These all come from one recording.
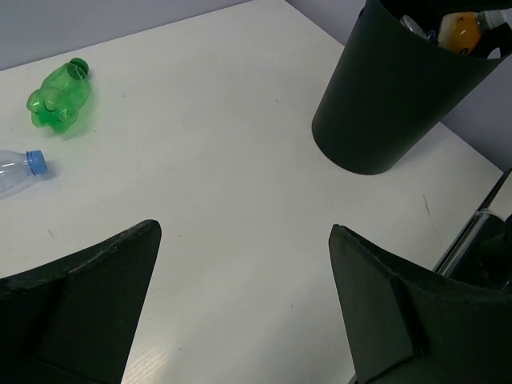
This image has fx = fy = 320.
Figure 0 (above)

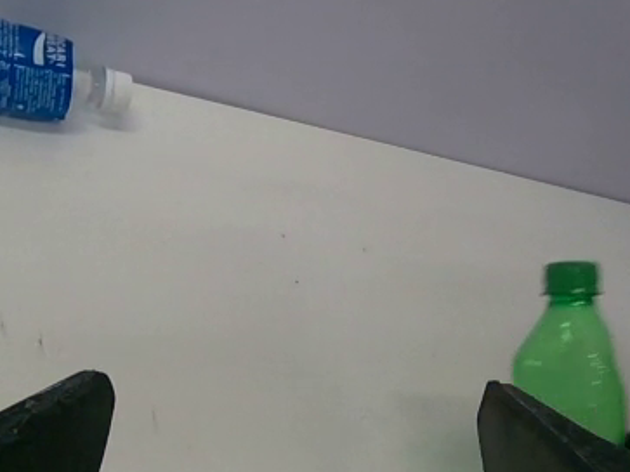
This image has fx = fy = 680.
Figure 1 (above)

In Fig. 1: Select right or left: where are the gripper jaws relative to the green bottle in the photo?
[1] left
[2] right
1
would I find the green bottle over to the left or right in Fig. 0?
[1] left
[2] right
1
